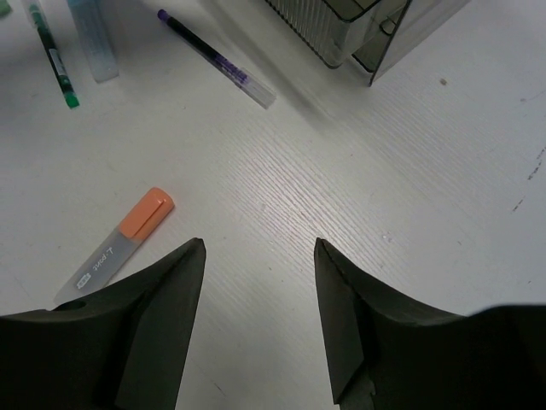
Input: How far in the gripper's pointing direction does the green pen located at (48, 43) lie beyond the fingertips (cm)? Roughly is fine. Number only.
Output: 23
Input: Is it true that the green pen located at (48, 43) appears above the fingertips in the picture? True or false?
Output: True.
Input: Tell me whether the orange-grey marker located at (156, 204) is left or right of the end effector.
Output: left
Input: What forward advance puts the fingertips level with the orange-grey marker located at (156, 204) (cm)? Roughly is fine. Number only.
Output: 9
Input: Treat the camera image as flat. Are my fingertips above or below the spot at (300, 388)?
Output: Above.
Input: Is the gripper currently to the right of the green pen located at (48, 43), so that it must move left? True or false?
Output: True.
